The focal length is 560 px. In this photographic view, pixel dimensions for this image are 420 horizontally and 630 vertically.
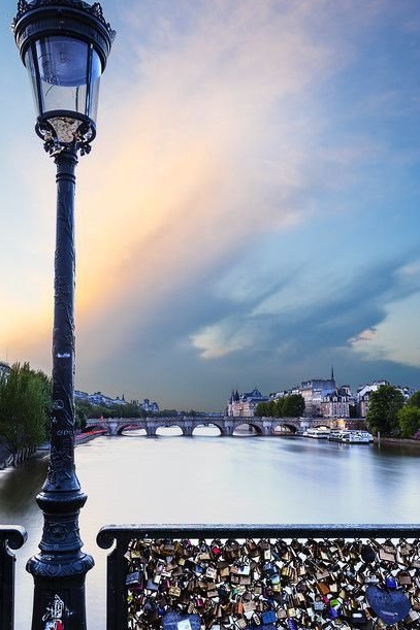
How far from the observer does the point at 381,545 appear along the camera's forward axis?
286 cm

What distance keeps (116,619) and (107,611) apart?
0.19 feet

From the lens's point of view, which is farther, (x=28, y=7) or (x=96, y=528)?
(x=96, y=528)

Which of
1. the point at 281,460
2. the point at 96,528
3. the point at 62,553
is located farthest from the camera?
the point at 281,460

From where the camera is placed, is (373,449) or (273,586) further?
(373,449)

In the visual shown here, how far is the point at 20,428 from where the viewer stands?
3947 cm

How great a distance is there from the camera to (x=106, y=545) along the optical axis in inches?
106

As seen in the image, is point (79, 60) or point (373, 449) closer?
point (79, 60)

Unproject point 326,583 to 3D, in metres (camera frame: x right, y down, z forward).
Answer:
(0.60, 1.39, 2.78)

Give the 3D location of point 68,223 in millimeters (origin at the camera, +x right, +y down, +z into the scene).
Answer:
(-756, -482, 2985)

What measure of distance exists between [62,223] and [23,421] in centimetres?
3946

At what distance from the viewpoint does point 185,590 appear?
273 cm

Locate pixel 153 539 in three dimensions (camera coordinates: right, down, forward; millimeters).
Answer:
(-293, 1164, 2762)

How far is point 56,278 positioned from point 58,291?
0.07m

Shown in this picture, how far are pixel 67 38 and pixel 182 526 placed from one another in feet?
8.34

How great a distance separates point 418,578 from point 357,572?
324mm

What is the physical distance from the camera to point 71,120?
303cm

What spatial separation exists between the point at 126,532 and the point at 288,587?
0.88 metres

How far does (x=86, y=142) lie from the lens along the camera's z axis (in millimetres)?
3130

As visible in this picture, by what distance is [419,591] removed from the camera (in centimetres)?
282

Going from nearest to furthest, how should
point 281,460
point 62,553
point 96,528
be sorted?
point 62,553, point 96,528, point 281,460

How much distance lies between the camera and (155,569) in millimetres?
2744

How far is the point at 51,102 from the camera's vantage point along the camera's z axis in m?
3.00
